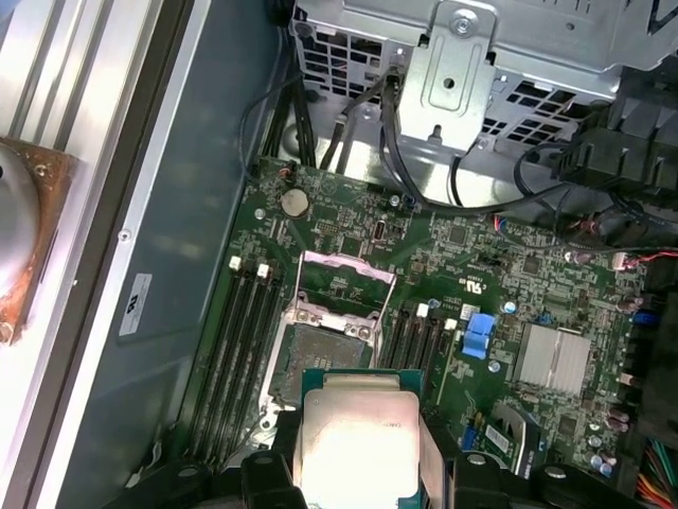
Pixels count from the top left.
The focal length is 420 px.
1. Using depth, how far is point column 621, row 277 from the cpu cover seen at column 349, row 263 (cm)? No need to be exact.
20 cm
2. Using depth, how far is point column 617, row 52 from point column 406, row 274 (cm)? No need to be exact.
18 cm
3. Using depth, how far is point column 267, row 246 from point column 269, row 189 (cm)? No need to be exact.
4 cm
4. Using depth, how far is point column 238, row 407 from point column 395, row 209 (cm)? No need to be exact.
18 cm
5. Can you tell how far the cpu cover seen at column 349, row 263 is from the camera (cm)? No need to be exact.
31 cm
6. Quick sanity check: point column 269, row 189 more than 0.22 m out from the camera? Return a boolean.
true
